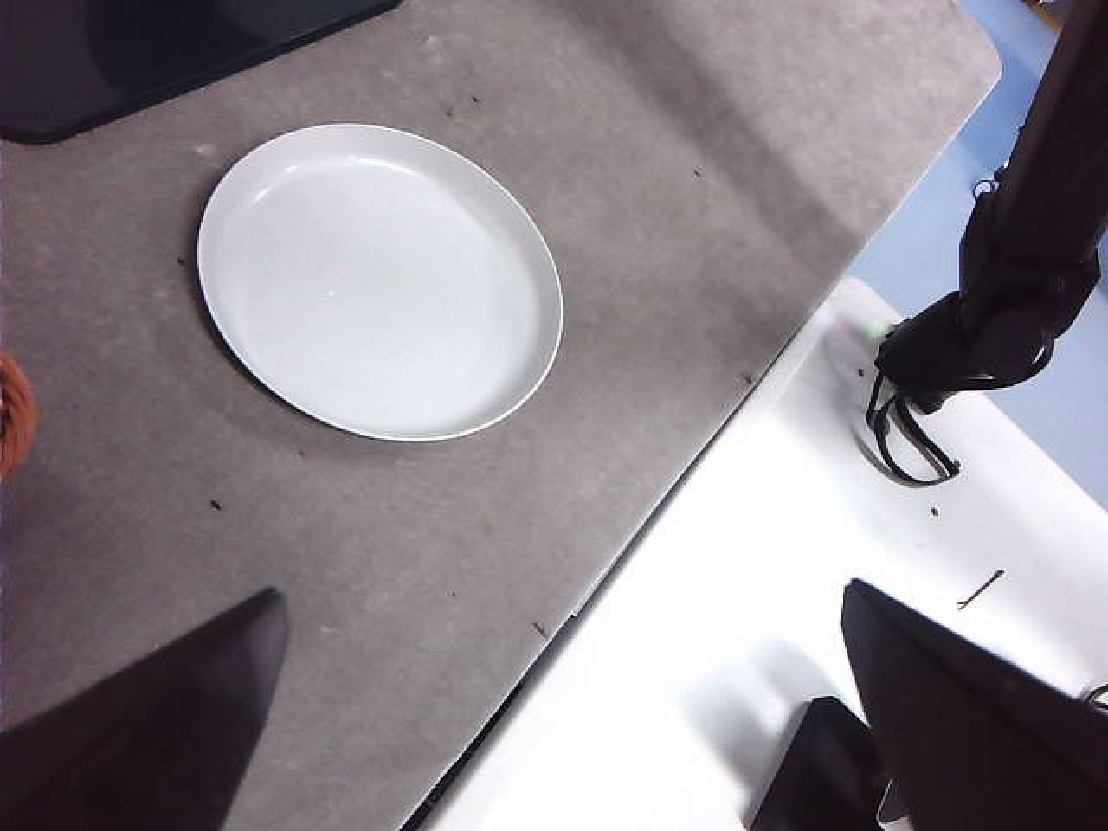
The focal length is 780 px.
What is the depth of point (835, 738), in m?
0.434
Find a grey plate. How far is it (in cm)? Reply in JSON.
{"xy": [378, 279], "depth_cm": 41.7}
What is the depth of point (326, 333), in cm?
39.3
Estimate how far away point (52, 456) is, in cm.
32.4
